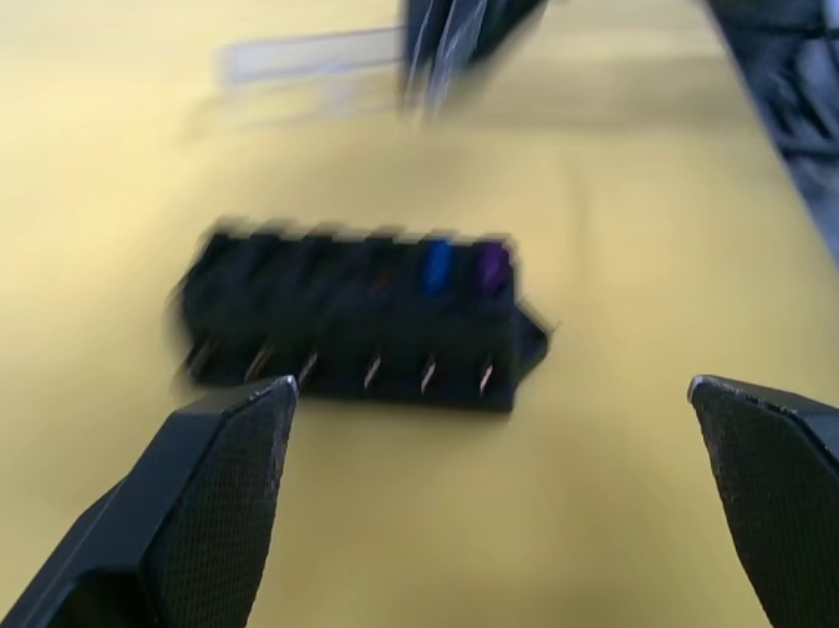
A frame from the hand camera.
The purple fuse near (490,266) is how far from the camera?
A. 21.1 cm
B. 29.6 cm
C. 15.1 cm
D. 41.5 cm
C.
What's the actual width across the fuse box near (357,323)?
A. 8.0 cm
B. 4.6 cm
B.
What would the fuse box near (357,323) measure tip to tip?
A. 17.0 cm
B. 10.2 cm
B.
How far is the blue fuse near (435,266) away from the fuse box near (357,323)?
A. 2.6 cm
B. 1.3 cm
A.
